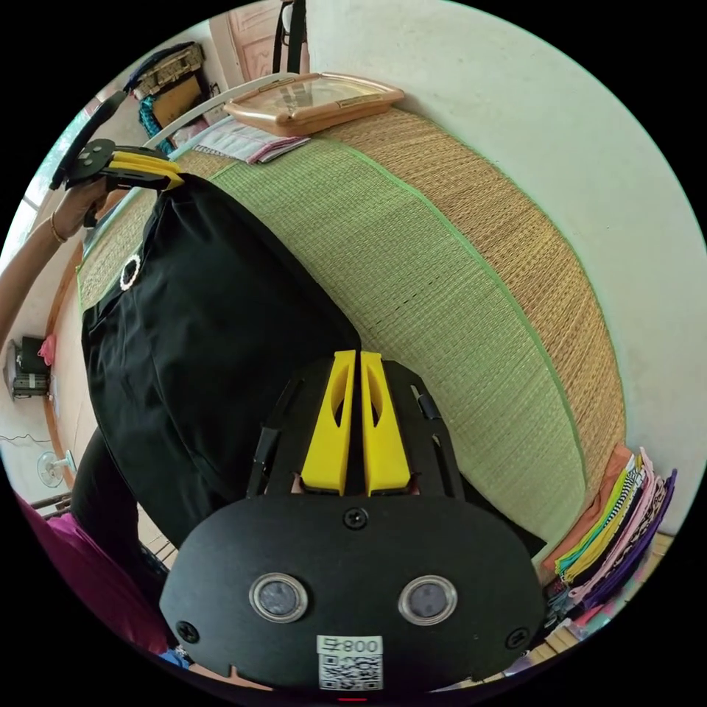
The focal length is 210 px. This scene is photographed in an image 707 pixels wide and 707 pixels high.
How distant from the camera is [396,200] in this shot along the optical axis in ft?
0.890

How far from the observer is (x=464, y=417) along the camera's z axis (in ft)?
0.860

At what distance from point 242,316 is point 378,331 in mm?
181

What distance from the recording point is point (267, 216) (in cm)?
27.1

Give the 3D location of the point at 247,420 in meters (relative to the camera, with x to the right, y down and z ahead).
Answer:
(-0.142, 0.077, 0.242)

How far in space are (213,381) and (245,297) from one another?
12.0 centimetres

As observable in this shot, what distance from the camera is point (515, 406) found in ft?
0.865

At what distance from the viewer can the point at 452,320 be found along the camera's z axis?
0.871ft

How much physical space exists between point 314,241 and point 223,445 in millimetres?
315

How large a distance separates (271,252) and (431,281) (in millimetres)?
231

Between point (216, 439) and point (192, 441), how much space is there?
0.139ft

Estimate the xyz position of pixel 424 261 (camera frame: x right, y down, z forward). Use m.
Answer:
(0.097, -0.142, 0.270)

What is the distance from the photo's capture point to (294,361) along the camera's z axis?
249 mm

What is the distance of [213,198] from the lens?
0.252 metres

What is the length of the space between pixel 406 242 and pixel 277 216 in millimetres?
209

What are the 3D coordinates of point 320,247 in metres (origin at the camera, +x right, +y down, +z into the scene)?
(-0.052, -0.161, 0.269)

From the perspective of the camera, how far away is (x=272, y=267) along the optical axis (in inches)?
9.93

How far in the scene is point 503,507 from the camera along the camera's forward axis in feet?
0.850
